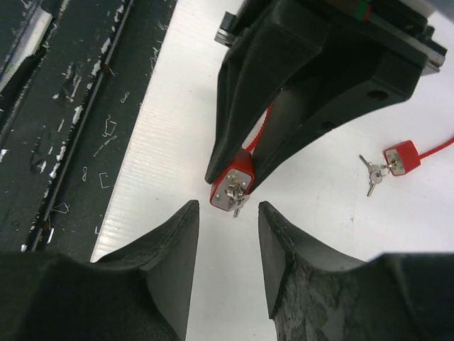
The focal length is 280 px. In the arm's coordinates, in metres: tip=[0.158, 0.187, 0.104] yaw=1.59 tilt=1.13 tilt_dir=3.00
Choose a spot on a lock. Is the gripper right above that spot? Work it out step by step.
Lock: pixel (230, 184)
Spot straight below the gripper: (214, 212)
Offset right in the picture ≈ 0.006 m
Offset up in the picture ≈ 0.016 m
Picture right, in the arm's axes = (cos(yaw), sin(yaw)) = (cos(1.59), sin(1.59)) = (-0.019, 1.000)
Picture up, in the arm's axes = (-sin(yaw), cos(yaw)) = (-1.000, -0.019)
Move = offset right · picture right + offset up · picture up = 0.006 · (-0.019, 1.000) + 0.016 · (-1.000, -0.019) = (-0.016, 0.006) m
Goal = tip + move = (0.158, 0.187) + (-0.016, 0.006) = (0.142, 0.193) m
Distance to move = √((-0.016)² + 0.006²) = 0.017 m
Lined up (within 0.02 m)? 0.017 < 0.02, so yes
